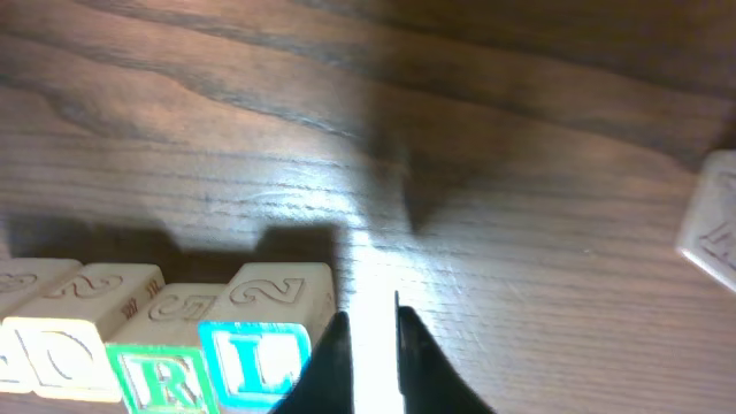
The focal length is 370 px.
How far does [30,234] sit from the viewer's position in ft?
0.43

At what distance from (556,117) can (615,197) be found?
0.095ft

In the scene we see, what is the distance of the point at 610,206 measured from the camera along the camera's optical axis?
0.10 metres

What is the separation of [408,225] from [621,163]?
6.0 centimetres

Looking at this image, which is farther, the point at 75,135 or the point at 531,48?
the point at 75,135

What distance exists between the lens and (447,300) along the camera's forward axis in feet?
0.40

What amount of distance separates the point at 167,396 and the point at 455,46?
4.94 inches

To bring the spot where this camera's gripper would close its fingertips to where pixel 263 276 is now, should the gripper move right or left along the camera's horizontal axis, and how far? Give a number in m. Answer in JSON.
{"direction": "left", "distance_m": 0.031}

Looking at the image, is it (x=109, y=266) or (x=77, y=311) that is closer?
(x=77, y=311)

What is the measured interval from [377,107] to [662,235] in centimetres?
8.9

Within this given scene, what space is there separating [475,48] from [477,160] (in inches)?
1.14

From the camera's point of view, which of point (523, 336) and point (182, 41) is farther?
point (523, 336)

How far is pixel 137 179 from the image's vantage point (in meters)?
0.12

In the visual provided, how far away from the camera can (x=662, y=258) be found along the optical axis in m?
0.11

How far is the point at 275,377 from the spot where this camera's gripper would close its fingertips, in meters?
0.03

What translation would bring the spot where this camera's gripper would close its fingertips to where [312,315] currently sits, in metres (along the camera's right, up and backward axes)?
(-0.014, 0.005, -0.005)

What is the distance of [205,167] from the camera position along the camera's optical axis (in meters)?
0.11

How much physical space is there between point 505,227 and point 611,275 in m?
0.04

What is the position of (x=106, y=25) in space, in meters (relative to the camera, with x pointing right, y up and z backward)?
(-0.071, 0.049, -0.102)

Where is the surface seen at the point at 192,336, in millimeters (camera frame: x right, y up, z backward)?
(-48, -36, -103)

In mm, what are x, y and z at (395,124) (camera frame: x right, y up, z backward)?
(8, 22, -103)

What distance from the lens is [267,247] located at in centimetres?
12.1

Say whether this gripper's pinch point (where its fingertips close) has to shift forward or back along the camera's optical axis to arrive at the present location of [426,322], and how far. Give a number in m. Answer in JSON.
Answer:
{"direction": "forward", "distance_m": 0.030}

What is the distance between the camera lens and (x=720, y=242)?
0.09 m

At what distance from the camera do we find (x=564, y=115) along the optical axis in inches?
3.81
